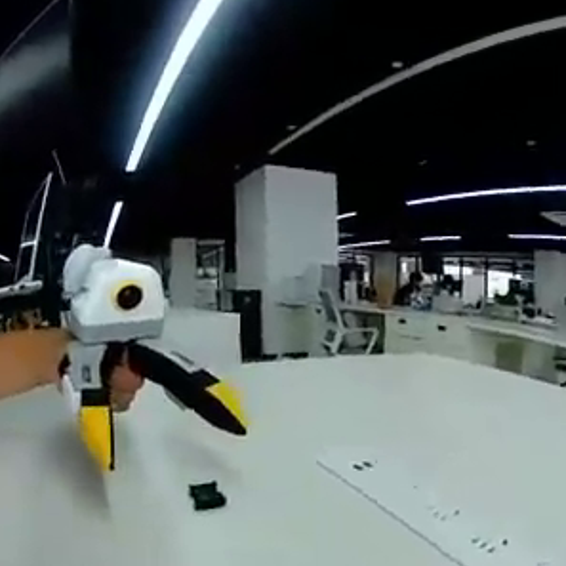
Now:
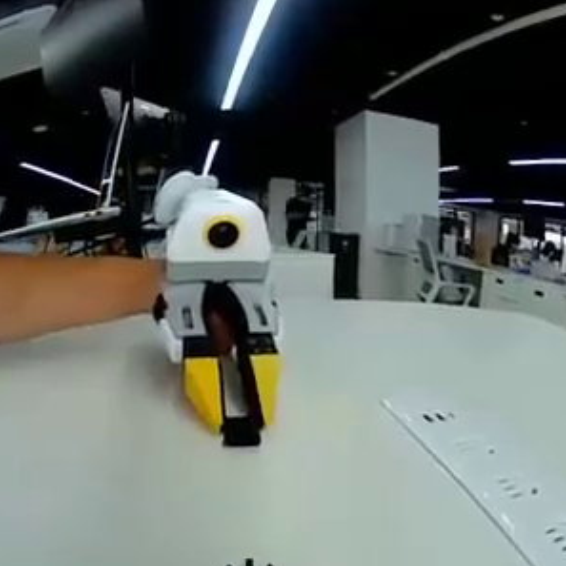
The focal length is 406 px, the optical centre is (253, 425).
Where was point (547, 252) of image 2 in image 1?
[447, 285]
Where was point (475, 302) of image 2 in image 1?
[379, 344]
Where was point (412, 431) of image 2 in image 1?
[347, 481]
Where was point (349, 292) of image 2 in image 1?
[255, 349]
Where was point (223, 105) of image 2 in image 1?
[128, 167]
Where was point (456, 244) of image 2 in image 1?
[356, 289]
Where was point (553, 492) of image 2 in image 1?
[479, 513]
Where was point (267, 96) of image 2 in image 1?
[171, 156]
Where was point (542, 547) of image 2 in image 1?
[472, 554]
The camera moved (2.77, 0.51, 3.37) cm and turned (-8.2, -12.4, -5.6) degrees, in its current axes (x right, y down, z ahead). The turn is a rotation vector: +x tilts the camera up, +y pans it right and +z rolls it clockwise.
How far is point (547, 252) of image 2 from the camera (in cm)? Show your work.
Same point in image 1: (447, 285)
Lens distortion: too large to triangulate
Estimated depth: about 404.0 cm
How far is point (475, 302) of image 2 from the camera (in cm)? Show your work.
Same point in image 1: (379, 344)
Lens distortion: too large to triangulate
Estimated depth: about 264.4 cm
